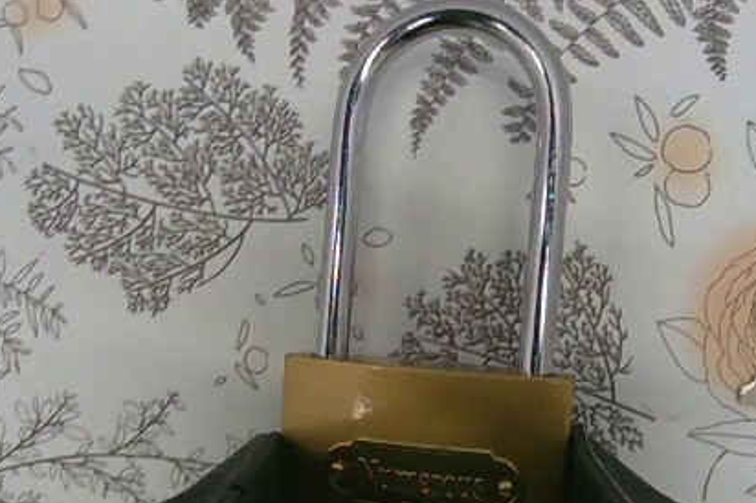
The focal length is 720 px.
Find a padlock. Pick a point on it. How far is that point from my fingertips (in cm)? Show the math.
Where the fingertips would meet: at (425, 453), depth ≈ 14.9 cm
Padlock: at (424, 476), depth ≈ 13.6 cm
Forward = object depth − fingertip depth = 13.6 − 14.9 = -1.3 cm
Right of the fingertips ≈ 0.0 cm
Down from the fingertips ≈ 0.3 cm
Total distance = √(forward² + right² + down²) = √((-1.3)² + 0.0² + 0.3²) = 1.3 cm
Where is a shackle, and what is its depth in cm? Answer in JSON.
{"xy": [490, 21], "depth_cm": 14.6}
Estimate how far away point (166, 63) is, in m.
0.166
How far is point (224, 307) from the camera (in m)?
0.166
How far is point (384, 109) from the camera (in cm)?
16.0
